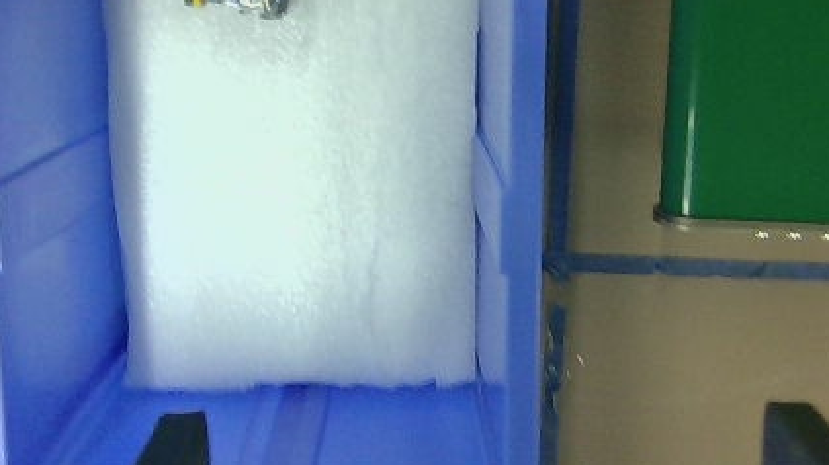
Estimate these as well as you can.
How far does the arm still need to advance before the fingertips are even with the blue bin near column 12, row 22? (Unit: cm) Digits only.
17.4
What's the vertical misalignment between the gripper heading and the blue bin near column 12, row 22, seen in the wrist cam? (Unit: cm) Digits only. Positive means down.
-6.9
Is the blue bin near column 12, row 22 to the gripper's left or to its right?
left
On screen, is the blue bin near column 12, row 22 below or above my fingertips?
above
